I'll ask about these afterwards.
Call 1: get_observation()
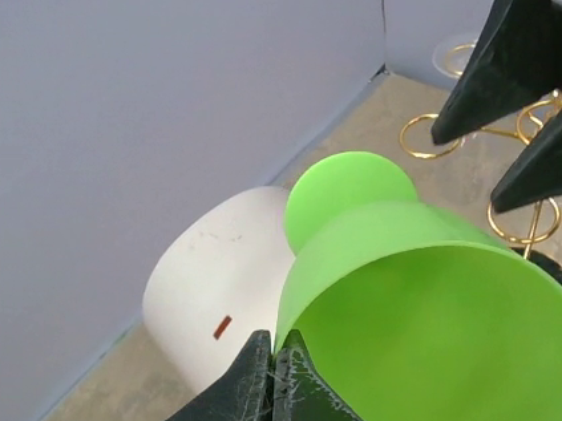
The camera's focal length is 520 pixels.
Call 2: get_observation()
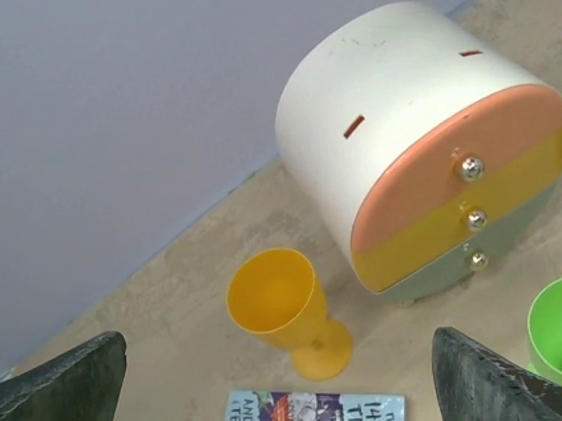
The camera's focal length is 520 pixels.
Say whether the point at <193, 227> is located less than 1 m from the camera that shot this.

Yes

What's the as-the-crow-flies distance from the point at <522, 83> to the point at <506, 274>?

0.246 m

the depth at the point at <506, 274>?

0.561 m

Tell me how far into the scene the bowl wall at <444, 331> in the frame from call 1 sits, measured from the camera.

0.180 m

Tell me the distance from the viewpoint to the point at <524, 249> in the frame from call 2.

0.570 m

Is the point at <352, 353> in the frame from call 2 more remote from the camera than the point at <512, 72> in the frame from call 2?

Yes

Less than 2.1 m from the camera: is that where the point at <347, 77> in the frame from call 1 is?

Yes

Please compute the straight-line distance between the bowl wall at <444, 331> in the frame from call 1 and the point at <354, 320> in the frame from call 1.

0.033 m

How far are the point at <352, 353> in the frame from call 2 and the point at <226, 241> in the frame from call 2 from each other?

0.249 m

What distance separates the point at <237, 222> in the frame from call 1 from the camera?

0.490 m

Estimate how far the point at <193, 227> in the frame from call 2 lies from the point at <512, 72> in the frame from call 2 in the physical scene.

0.486 m

